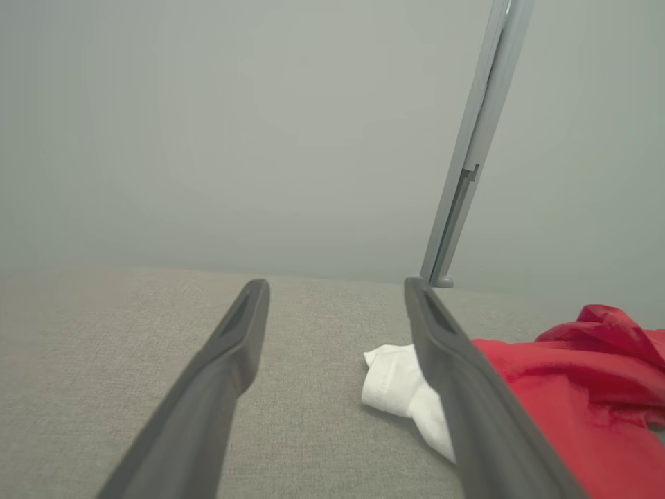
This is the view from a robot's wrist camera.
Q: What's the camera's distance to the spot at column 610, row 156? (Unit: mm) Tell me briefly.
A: The spot at column 610, row 156 lies at roughly 674 millimeters from the camera.
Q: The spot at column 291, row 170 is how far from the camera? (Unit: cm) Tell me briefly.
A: The spot at column 291, row 170 sits 63.5 centimeters from the camera.
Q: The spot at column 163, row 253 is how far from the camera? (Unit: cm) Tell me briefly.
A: The camera is separated from the spot at column 163, row 253 by 67.1 centimeters.
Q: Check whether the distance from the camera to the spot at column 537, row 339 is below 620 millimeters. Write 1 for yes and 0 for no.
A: 1
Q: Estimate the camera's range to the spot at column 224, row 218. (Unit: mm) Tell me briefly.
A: The spot at column 224, row 218 sits 658 millimeters from the camera.
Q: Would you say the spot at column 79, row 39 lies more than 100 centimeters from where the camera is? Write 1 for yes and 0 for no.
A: 0
